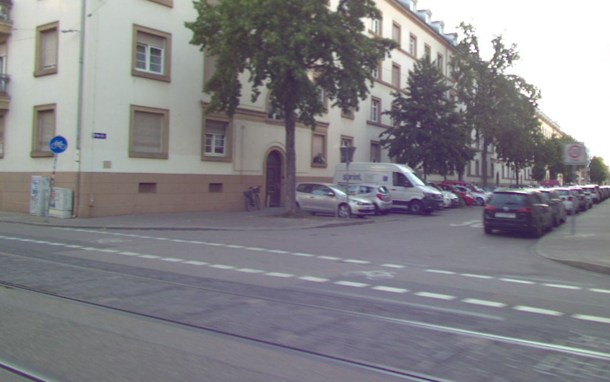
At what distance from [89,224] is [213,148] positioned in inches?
312

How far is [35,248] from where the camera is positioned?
13035 millimetres

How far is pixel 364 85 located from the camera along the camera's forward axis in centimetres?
2314

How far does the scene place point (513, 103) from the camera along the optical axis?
1947 inches

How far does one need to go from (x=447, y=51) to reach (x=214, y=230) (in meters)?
42.6

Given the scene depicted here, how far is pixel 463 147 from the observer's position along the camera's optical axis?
36.1 meters

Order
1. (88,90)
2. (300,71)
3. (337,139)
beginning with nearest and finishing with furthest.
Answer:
(300,71) → (88,90) → (337,139)

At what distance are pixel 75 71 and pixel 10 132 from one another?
5332 mm

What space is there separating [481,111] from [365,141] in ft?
58.3

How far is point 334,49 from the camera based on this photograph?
2318 cm

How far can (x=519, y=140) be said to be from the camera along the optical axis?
4742 cm

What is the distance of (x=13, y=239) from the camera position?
15.2 m

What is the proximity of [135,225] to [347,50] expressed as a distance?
9.56 meters

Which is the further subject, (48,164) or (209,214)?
(209,214)

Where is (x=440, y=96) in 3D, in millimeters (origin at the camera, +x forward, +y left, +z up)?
(37697, -9449, 6391)

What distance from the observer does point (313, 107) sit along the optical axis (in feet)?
81.0

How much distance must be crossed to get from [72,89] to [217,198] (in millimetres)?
7583

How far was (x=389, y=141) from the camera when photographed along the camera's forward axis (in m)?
39.1

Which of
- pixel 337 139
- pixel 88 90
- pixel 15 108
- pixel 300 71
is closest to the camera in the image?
pixel 300 71

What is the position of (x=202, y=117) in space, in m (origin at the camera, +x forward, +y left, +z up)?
(25.91, 4.52, 3.25)

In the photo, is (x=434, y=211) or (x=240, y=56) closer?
(x=240, y=56)

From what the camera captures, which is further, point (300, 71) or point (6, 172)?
point (6, 172)

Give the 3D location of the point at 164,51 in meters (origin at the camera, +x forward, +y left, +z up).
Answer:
(24.40, 5.86, 5.77)
